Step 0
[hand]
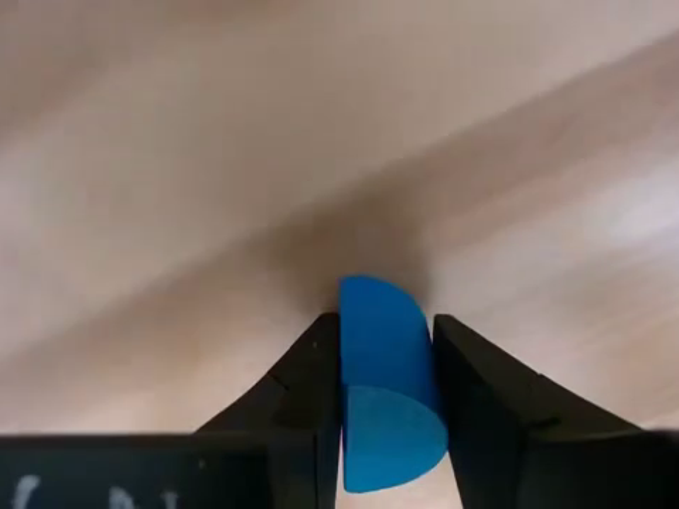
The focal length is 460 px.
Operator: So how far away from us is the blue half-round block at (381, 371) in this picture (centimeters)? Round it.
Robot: 8
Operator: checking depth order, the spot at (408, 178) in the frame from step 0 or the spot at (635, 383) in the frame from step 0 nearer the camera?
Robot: spot at (408, 178) in the frame from step 0
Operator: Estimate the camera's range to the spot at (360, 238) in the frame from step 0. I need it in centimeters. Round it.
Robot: 10
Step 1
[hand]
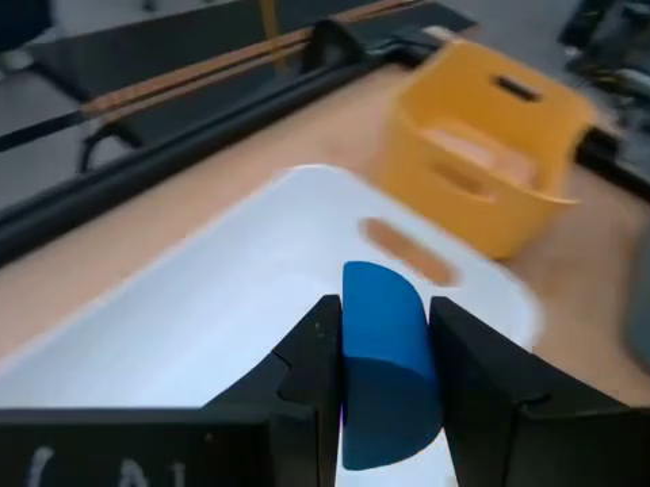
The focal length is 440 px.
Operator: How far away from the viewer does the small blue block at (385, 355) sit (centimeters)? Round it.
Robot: 8
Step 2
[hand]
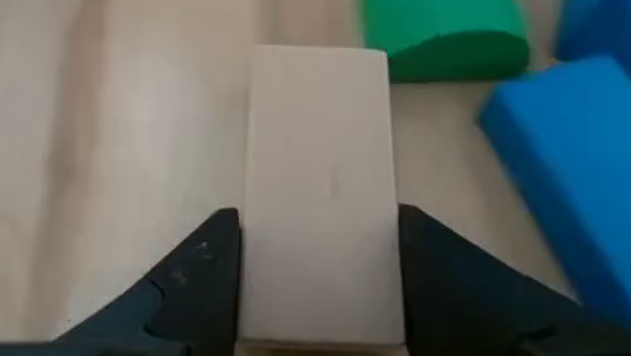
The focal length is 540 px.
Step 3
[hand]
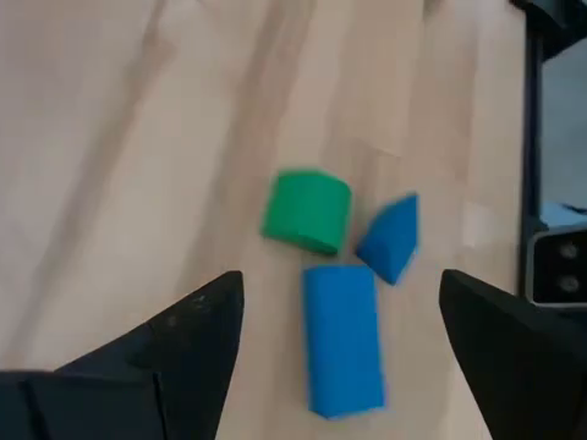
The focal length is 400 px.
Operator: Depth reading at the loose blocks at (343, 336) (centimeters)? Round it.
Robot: 16
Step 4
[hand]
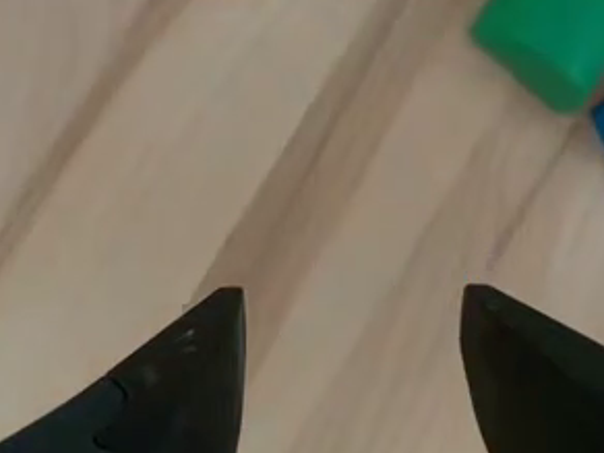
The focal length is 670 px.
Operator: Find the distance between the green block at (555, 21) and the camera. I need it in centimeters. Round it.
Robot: 17
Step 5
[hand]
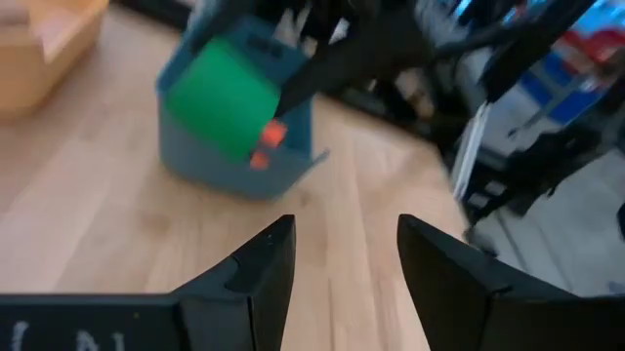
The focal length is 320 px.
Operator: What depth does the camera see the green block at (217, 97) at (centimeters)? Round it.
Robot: 10
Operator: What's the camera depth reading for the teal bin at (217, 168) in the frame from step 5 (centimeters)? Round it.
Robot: 26
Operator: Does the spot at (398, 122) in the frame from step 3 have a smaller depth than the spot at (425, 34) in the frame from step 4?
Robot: No
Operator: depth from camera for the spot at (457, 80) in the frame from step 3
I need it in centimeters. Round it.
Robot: 25
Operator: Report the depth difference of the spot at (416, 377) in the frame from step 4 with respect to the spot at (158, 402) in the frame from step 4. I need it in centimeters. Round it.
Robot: 13
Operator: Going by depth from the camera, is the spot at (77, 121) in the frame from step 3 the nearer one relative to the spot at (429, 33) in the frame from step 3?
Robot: Yes
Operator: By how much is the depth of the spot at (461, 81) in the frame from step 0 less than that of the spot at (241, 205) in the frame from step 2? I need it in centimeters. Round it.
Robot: 2
